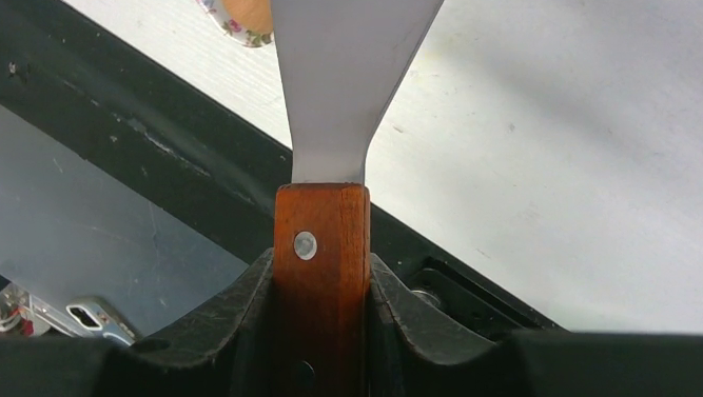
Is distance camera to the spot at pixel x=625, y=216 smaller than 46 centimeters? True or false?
True
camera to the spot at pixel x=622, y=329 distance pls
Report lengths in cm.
28.4 centimeters
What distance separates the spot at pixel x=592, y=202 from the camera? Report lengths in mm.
240 millimeters
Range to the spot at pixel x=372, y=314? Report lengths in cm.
9.6 centimeters
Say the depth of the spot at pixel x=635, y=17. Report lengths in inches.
7.2 inches
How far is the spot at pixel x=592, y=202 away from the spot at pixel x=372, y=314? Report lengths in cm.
18.7 centimeters
